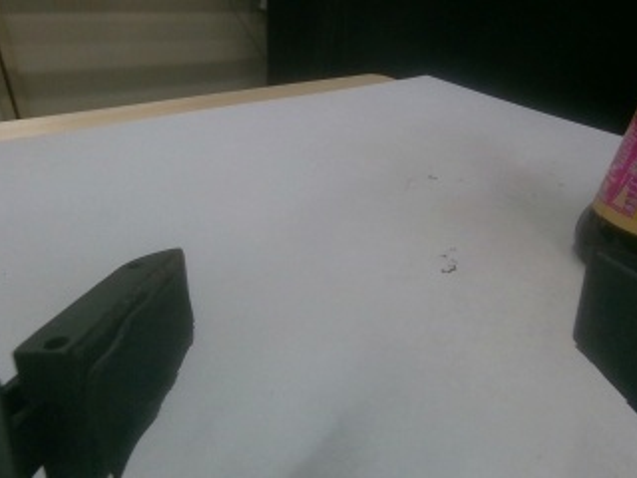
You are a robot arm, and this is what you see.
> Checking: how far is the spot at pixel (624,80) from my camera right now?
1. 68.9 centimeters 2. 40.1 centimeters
1
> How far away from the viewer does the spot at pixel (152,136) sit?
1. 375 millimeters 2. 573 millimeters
1
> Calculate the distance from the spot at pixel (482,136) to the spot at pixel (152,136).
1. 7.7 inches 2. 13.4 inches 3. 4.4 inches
2
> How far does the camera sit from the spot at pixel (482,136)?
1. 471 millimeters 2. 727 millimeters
1
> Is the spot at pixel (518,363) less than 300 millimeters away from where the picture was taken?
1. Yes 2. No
1
